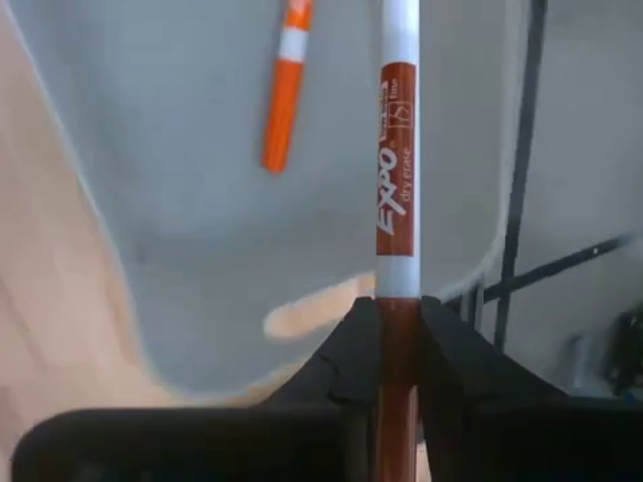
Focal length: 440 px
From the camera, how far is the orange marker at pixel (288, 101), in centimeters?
19.2 centimeters
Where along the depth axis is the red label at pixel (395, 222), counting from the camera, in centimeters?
10.2 centimeters
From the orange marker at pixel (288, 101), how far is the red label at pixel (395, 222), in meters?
0.113 meters
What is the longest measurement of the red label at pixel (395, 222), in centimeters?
4.8 centimeters
